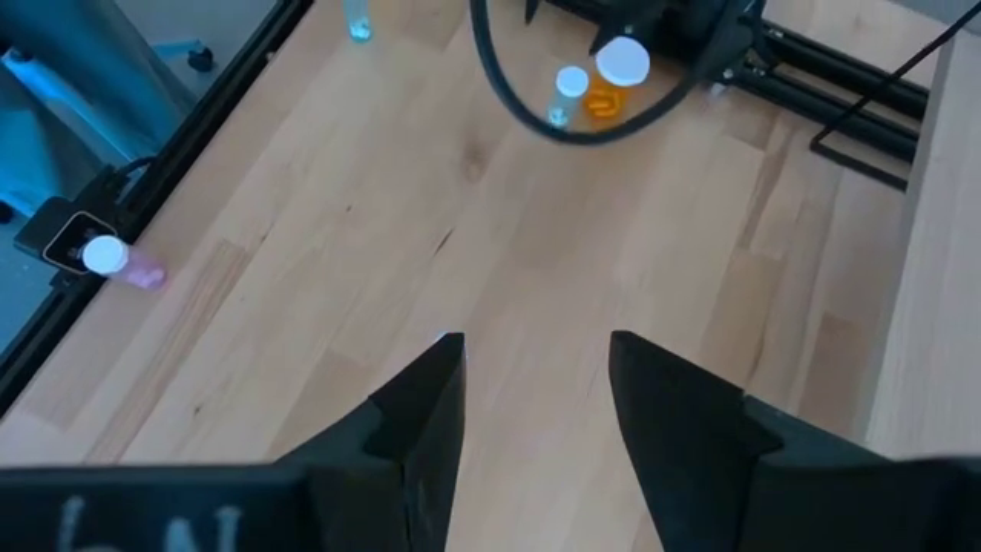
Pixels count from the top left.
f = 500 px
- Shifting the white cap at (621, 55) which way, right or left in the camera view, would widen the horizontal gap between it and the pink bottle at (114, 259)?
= right
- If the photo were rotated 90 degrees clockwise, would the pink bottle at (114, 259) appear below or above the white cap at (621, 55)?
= above
